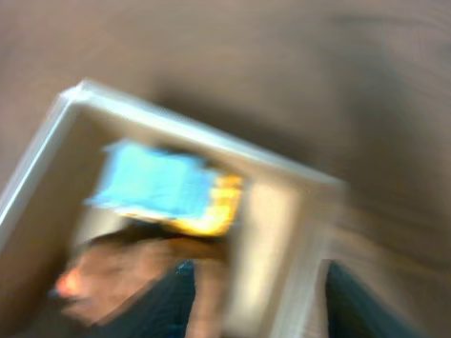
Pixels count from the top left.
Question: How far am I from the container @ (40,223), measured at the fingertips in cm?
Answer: roughly 19.9 centimetres

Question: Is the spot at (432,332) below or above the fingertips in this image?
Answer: below

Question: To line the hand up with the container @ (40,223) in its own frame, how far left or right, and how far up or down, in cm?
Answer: 15.6 centimetres left and 5.5 centimetres down

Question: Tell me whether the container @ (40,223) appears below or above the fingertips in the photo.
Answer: above

